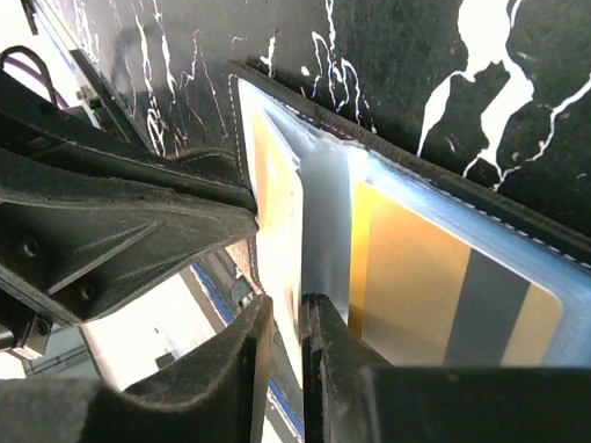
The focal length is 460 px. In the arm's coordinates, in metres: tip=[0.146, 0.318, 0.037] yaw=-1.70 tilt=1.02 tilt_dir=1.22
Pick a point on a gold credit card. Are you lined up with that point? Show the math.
Gold credit card: pixel (432, 302)
Spot straight below the gripper: (298, 294)
Offset right in the image: about 0.044 m
Offset up in the image: about 0.031 m
Image right, in the arm's axes = (cos(yaw), sin(yaw)) = (cos(-1.70), sin(-1.70)) = (-0.129, -0.992)
Image up, in the arm's axes = (-sin(yaw), cos(yaw)) = (0.992, -0.129)
Move = offset right * image right + offset up * image up = 0.044 * (-0.129, -0.992) + 0.031 * (0.992, -0.129) = (0.025, -0.048) m
New position = tip + move = (0.146, 0.318) + (0.025, -0.048) = (0.171, 0.270) m
Length of the move = sqrt(0.025^2 + (-0.048)^2) = 0.054 m
Lined up (within 0.02 m)? 0.054 >= 0.02, so no
